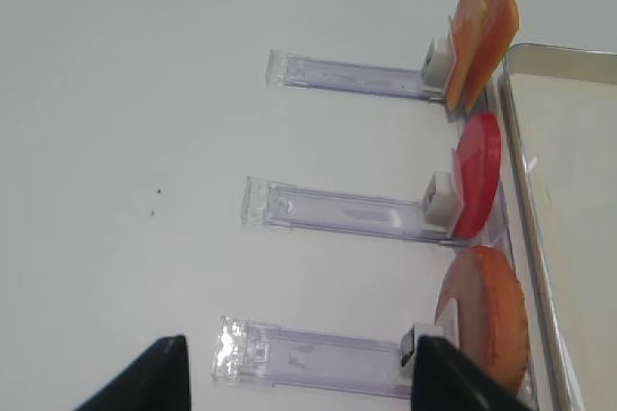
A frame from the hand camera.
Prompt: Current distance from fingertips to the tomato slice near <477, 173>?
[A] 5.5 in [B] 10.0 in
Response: [B]

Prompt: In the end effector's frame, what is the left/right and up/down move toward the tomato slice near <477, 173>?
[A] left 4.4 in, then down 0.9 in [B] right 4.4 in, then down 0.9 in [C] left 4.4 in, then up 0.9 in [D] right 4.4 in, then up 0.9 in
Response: [B]

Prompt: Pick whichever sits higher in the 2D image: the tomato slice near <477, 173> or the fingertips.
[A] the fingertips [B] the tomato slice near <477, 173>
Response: [B]

